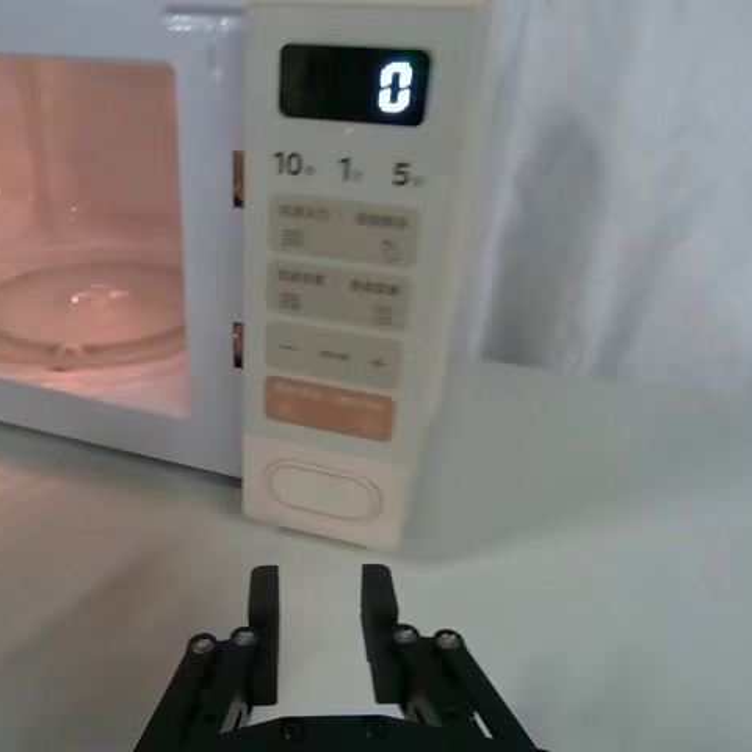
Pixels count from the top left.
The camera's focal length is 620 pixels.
Where in the image can you see a button?
<328, 491>

